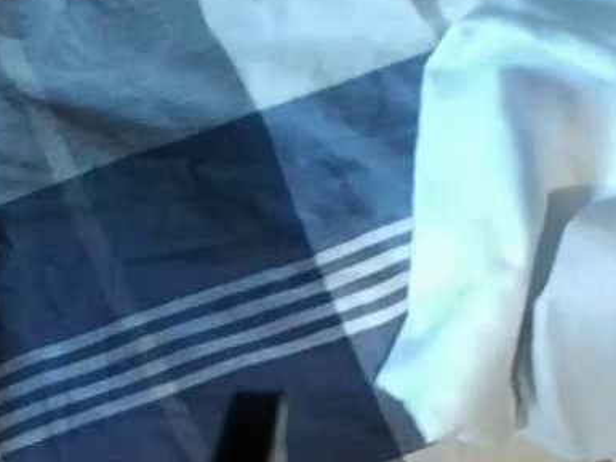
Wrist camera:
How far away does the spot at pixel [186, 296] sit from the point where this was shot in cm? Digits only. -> 46.7
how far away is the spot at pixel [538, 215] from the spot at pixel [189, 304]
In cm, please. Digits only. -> 14.3
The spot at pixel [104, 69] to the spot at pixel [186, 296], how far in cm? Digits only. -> 9.3
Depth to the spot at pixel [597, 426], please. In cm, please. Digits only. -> 42.0
